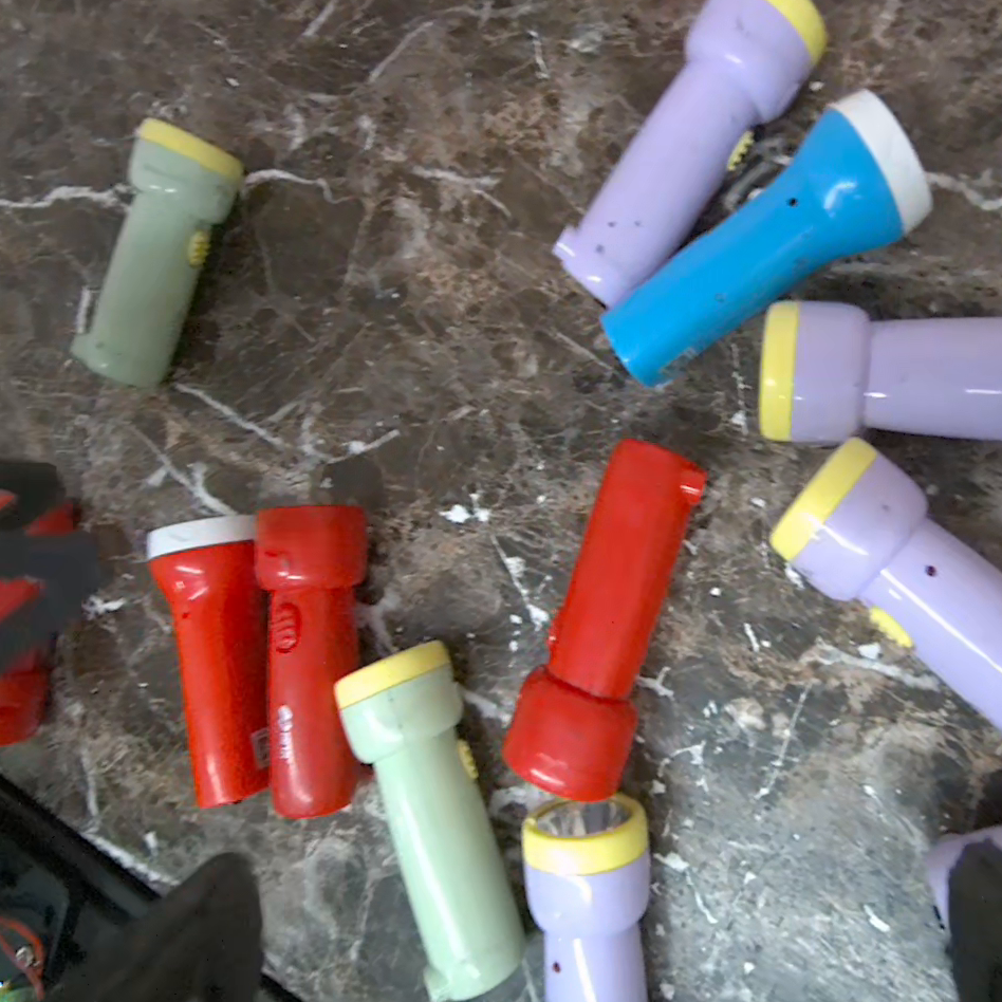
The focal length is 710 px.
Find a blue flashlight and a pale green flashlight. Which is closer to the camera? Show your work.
Blue flashlight: pixel (849, 199), depth ≈ 23.3 cm
Pale green flashlight: pixel (186, 177), depth ≈ 34.4 cm
Compare the depths: 23.3 < 34.4
Closer to the camera: blue flashlight
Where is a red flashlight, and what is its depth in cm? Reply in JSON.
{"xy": [567, 748], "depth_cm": 24.6}
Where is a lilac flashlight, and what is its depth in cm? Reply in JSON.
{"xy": [863, 542], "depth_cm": 22.0}
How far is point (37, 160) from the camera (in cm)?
43.7
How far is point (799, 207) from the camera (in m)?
0.240
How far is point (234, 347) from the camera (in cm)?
37.1
